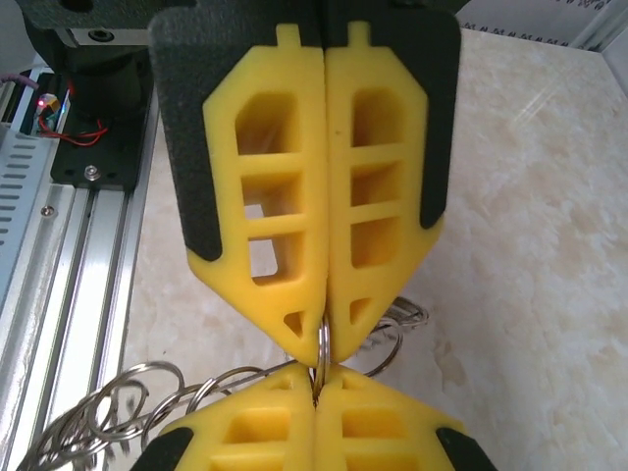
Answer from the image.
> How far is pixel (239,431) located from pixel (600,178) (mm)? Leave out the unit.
613
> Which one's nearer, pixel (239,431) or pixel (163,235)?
pixel (239,431)
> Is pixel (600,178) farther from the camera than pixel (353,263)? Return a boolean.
true
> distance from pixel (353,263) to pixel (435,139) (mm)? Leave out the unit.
30
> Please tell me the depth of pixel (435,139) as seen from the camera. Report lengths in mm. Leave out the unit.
74
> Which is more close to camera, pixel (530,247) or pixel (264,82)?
pixel (264,82)
